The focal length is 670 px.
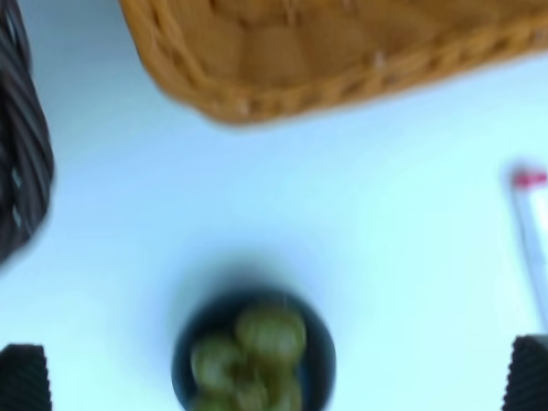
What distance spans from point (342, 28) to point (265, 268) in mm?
109

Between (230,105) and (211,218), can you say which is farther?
(211,218)

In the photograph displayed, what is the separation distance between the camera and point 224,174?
28.2 centimetres

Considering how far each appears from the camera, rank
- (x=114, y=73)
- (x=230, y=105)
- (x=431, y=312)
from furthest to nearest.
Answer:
(x=431, y=312)
(x=114, y=73)
(x=230, y=105)

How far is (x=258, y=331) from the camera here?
0.851ft

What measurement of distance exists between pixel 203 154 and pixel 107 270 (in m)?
0.063

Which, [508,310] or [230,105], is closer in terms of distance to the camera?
[230,105]

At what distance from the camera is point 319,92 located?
0.200m

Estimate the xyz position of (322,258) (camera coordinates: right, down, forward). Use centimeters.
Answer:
(2.1, 2.3, 29.6)

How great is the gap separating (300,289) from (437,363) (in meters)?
0.076

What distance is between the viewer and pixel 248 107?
0.194 m

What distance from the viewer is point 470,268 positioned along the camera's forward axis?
0.311 meters

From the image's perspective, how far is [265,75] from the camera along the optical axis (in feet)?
0.686

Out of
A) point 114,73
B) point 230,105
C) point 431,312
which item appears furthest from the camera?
point 431,312

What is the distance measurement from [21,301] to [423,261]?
0.175m

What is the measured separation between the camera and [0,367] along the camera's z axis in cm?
10.7

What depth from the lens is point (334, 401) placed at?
12.11 inches

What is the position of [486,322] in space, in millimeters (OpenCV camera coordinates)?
(99, 55, 317)

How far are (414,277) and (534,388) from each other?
7.97 inches

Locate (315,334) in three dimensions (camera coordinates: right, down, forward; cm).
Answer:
(1.7, 5.4, 28.1)

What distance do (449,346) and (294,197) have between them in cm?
10.3

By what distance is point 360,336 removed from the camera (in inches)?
12.01

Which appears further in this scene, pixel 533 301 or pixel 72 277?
pixel 533 301
